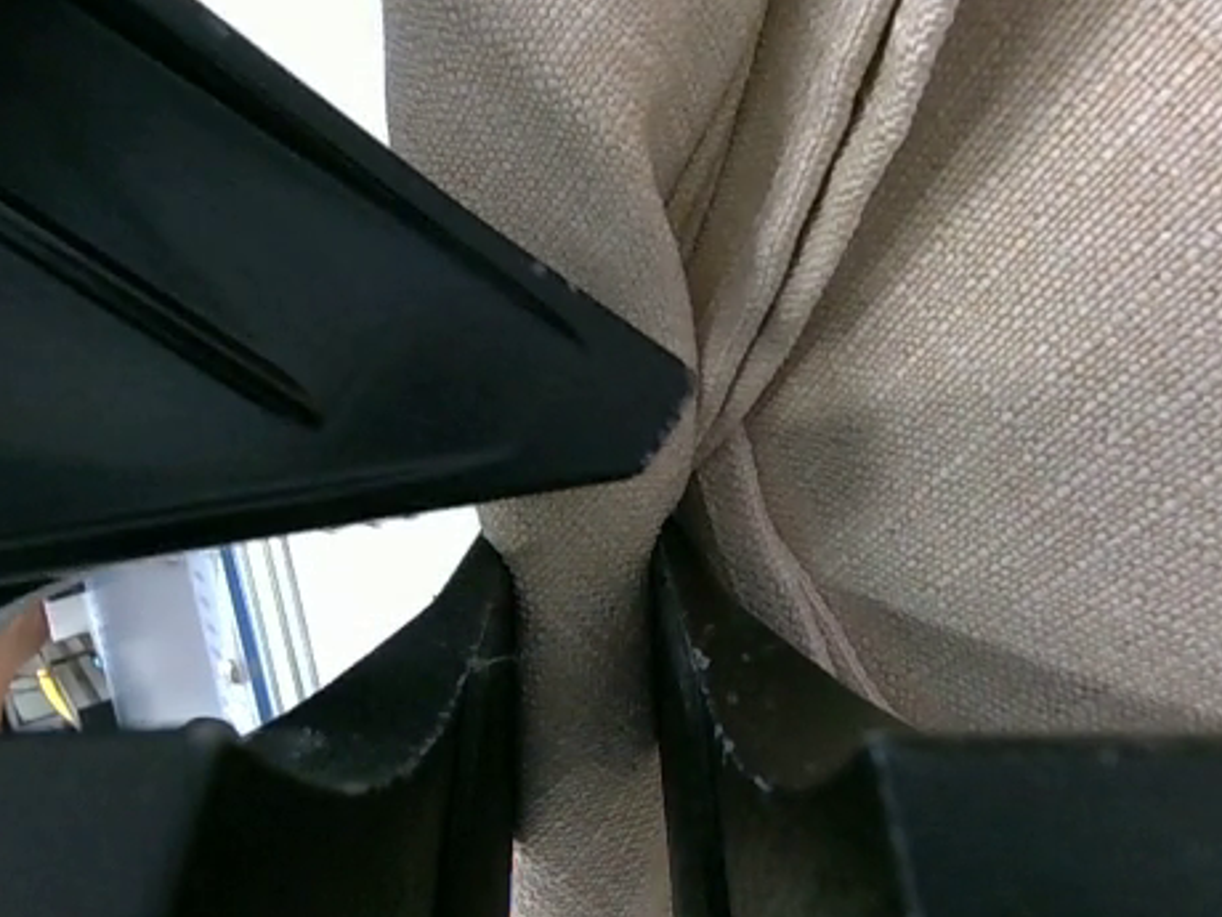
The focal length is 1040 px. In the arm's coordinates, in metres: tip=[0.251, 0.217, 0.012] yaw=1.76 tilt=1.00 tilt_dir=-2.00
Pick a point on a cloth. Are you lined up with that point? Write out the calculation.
Cloth: pixel (994, 110)
Where the gripper would land if lowered straight down: (651, 525)
Offset right in the picture: about 0.050 m
Offset up in the picture: about 0.064 m
Picture right, in the arm's axes = (cos(yaw), sin(yaw)) = (cos(1.76), sin(1.76)) = (-0.188, 0.982)
Picture up, in the arm's axes = (-sin(yaw), cos(yaw)) = (-0.982, -0.188)
Move = offset right * picture right + offset up * picture up = 0.050 * (-0.188, 0.982) + 0.064 * (-0.982, -0.188) = (-0.072, 0.037) m
New position = tip + move = (0.251, 0.217) + (-0.072, 0.037) = (0.179, 0.254) m
Length of the move = sqrt((-0.072)^2 + 0.037^2) = 0.081 m
Lined up (within 0.02 m)? 0.081 >= 0.02, so no
